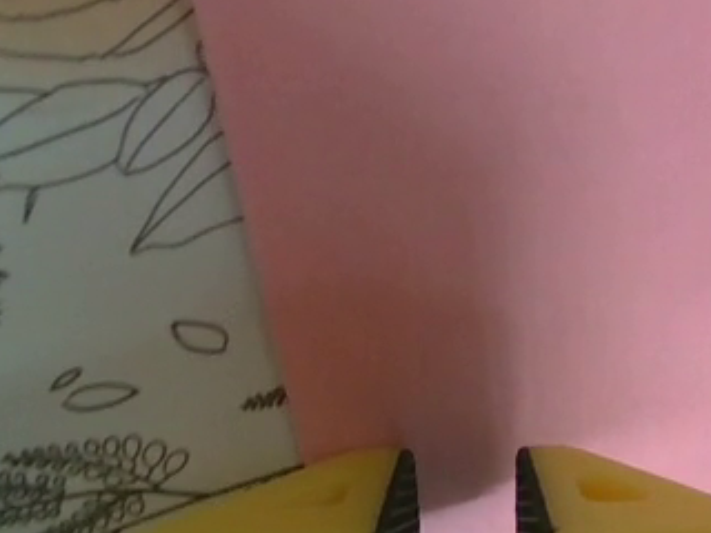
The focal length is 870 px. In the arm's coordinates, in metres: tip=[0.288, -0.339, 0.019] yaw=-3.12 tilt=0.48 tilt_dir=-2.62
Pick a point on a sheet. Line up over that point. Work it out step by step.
Sheet: pixel (618, 121)
Going straight down, the gripper lands at: (457, 471)
Error right in the picture ≈ 0.019 m
Error up in the picture ≈ 0.039 m
Picture right, in the arm's axes = (cos(yaw), sin(yaw)) = (cos(-3.12), sin(-3.12)) = (-1.000, -0.022)
Picture up, in the arm's axes = (-sin(yaw), cos(yaw)) = (0.022, -1.000)
Move = error right × picture right + error up × picture up = 0.019 × (-1.000, -0.022) + 0.039 × (0.022, -1.000) = (-0.018, -0.039) m
Target = tip + move = (0.288, -0.339) + (-0.018, -0.039) = (0.270, -0.378) m
Length of the move = √((-0.018)² + (-0.039)²) = 0.043 m
Lined up before moving (within 0.02 m)? 0.043 ≥ 0.02, so no
